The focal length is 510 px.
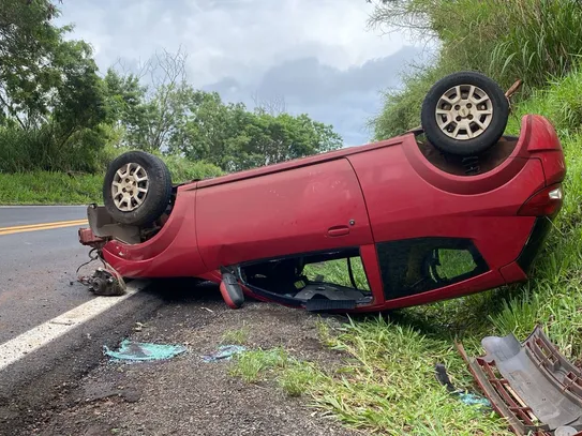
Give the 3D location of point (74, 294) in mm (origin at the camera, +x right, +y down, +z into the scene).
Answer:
(-1655, 584, 4013)

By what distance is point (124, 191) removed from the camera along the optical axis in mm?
3944

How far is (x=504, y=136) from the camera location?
10.3ft

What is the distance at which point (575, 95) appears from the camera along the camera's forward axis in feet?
14.7

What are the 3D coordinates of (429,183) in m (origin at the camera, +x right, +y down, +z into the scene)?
(0.82, -0.20, 2.97)

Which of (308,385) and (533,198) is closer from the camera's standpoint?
(308,385)

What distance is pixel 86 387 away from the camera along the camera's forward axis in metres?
2.34

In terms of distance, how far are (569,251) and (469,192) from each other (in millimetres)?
765

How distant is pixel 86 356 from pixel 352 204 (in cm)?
170

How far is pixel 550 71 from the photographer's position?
18.0 ft

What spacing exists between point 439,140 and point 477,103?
0.32 metres

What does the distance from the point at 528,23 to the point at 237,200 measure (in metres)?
4.08

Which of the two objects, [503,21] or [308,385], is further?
[503,21]

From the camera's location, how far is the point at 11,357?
257 cm

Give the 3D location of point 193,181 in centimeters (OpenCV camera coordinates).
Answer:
(-73, -28, 389)

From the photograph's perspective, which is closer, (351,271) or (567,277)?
(567,277)

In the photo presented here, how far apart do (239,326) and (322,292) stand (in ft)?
2.66

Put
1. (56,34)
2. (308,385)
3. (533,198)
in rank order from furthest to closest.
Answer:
(56,34) → (533,198) → (308,385)

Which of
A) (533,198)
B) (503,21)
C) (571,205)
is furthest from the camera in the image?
(503,21)

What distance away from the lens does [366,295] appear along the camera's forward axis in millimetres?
3556

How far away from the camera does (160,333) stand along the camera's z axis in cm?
314

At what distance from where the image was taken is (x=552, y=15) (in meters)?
5.25

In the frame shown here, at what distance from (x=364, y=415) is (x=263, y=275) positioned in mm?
2018
